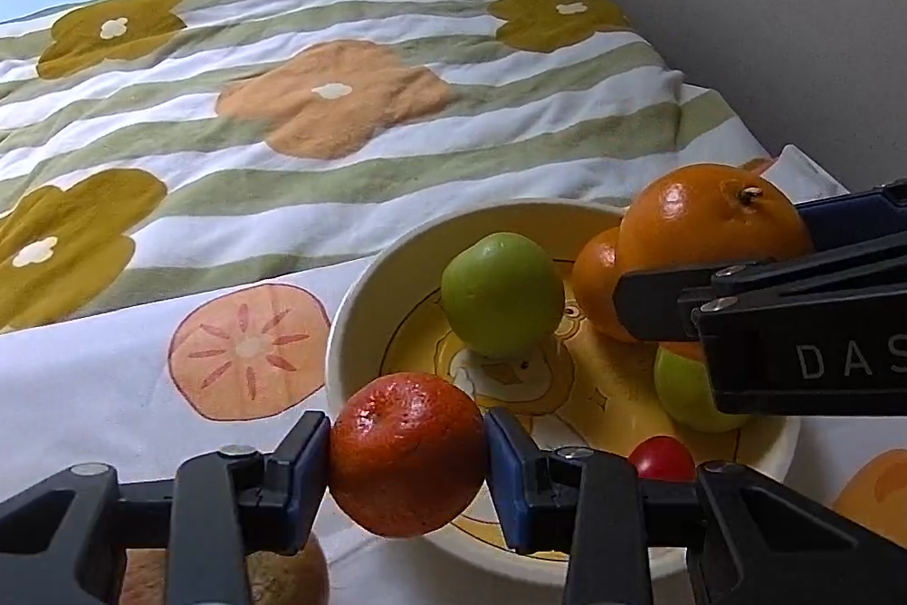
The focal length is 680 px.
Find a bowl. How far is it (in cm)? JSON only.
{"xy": [360, 298], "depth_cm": 29.0}
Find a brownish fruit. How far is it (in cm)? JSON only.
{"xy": [282, 578], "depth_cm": 18.2}
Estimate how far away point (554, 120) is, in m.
0.767
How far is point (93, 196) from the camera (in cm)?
68.1
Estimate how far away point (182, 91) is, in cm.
84.2
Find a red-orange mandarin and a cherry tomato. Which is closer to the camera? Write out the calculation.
Red-orange mandarin: pixel (405, 452), depth ~ 13.1 cm
Cherry tomato: pixel (665, 459), depth ~ 23.2 cm
Compare the depths: 13.1 < 23.2
Answer: red-orange mandarin
